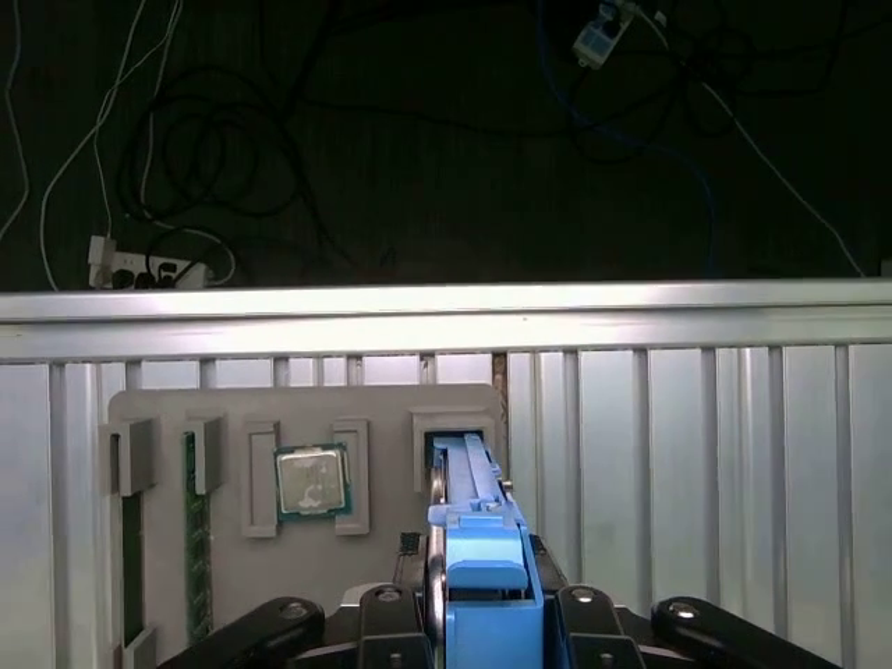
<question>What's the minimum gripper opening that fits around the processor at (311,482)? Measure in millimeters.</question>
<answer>36</answer>
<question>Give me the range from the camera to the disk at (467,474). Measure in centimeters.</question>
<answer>20</answer>
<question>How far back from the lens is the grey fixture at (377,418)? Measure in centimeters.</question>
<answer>29</answer>
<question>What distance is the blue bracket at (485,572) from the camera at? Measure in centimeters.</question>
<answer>12</answer>
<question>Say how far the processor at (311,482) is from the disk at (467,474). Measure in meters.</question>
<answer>0.11</answer>
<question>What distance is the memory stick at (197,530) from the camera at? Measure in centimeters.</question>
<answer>27</answer>
